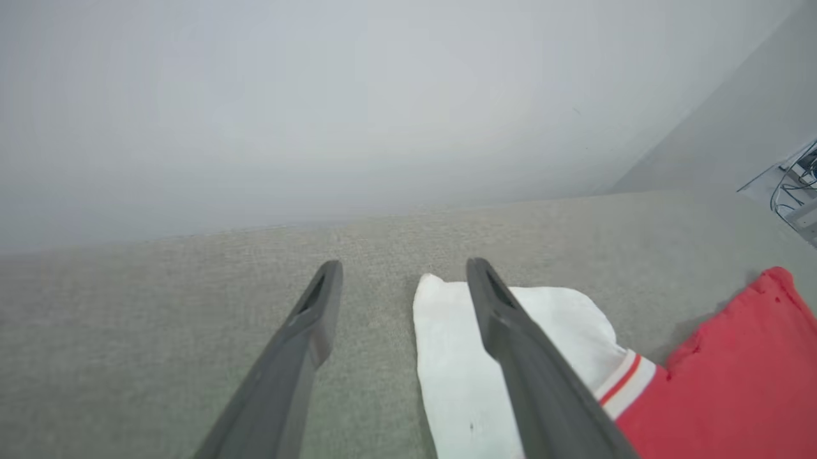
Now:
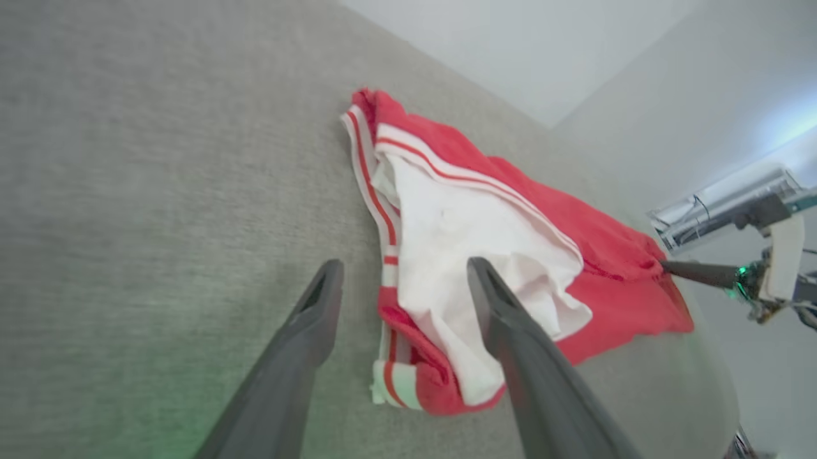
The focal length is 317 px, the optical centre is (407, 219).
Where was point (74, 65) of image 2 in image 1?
out of view
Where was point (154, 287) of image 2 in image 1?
out of view
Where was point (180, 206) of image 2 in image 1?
out of view
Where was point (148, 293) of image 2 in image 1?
out of view
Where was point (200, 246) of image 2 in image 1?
out of view
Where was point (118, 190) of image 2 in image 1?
out of view
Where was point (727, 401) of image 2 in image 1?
out of view
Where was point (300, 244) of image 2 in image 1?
out of view
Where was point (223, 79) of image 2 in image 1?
out of view
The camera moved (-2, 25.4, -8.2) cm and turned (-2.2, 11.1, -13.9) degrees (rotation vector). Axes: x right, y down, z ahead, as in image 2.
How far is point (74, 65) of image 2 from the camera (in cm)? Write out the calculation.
Same point in image 1: out of view, so can't triangulate
Estimated depth ≈ 12.3 cm
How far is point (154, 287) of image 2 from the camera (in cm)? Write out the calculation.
Same point in image 1: out of view, so can't triangulate
Estimated depth ≈ 10.4 cm
